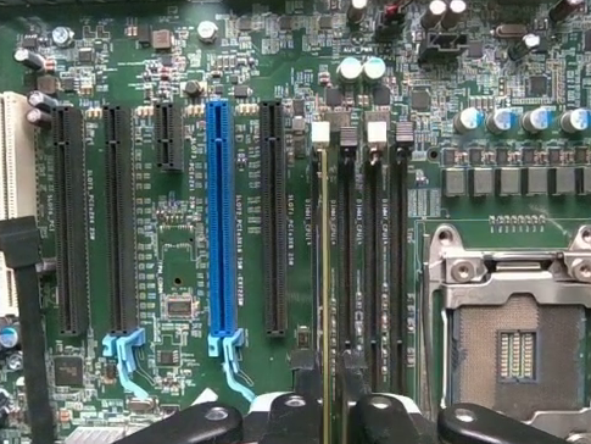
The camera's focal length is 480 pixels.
Q1. The ram seen at (325,283) is less than 35 cm from camera, true? Return a boolean.
A1. True

Q2. How far back from the lens is pixel (104,287)? Answer in a sentence.
A2. The distance between the camera and pixel (104,287) comes out to 19.5 cm.

Q3. Depth to the motherboard seen at (176,103), please. Answer in a sentence.
A3. The motherboard seen at (176,103) is at a depth of 18.4 cm.

Q4. what is distance of the processor socket seen at (517,347) to the camera
Answer in a sentence.
A4. The processor socket seen at (517,347) is at a depth of 18.9 cm.

